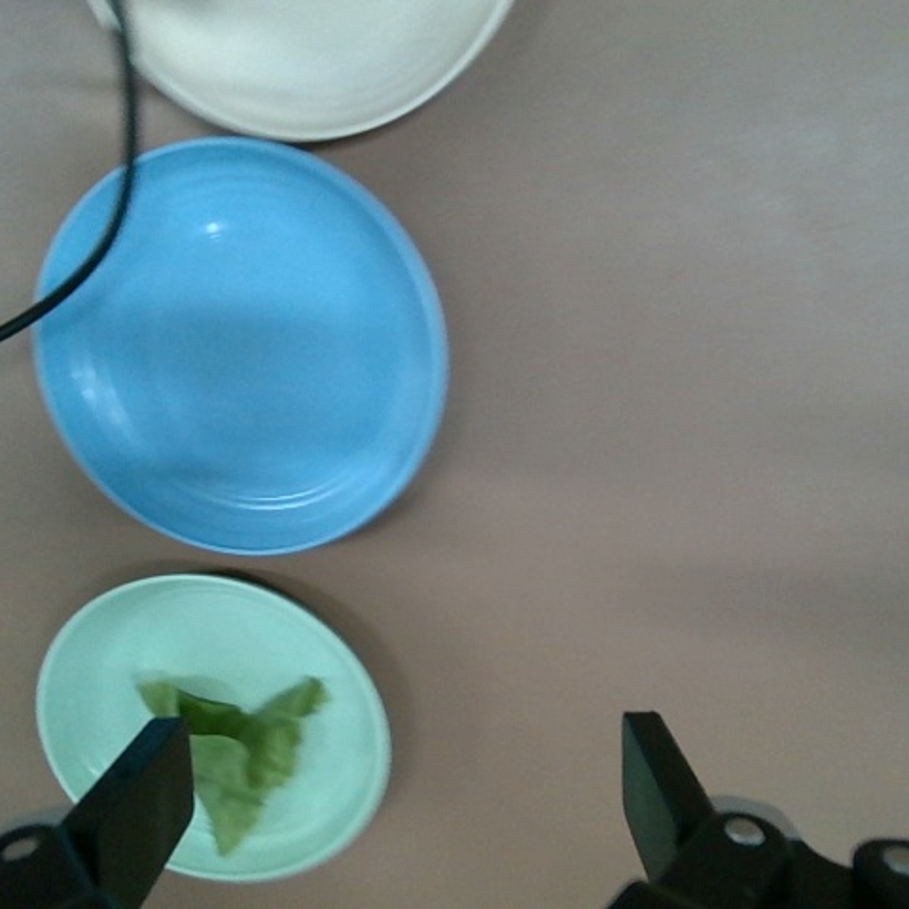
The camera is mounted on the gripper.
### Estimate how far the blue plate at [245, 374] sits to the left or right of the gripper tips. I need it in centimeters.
Left 9.3 cm

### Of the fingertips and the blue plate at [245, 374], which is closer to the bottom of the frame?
The fingertips

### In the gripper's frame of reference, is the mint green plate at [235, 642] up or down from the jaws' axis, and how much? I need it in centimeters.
Down 7.1 cm

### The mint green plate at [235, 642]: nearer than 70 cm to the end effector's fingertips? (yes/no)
Yes

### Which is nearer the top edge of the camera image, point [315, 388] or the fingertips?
Point [315, 388]

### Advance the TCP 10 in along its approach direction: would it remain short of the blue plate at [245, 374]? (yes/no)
No

